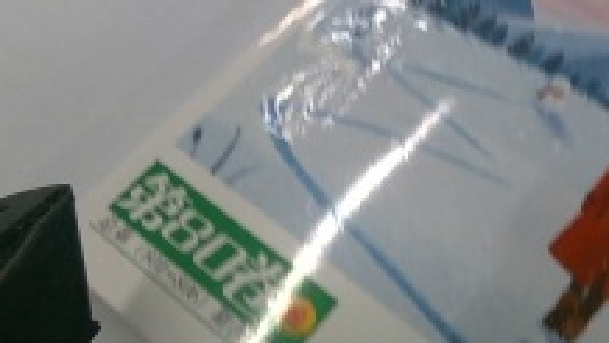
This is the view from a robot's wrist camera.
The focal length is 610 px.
Input: How distant is the point at (286,196) from the point at (378,246) in m? Digits only.
Output: 0.022
Input: How distant is the point at (54,6) from the point at (414,230) in m? Digits only.
Output: 0.113
Input: How distant is the point at (426,218) from the point at (163,73) in m? Digits only.
Output: 0.076
